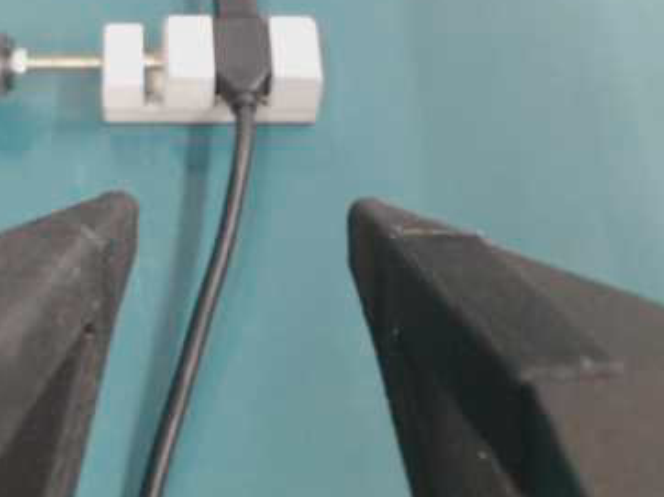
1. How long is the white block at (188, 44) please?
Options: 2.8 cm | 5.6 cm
2.8 cm
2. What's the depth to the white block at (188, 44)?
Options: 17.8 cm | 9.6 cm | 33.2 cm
33.2 cm
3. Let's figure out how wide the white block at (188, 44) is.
1.3 cm
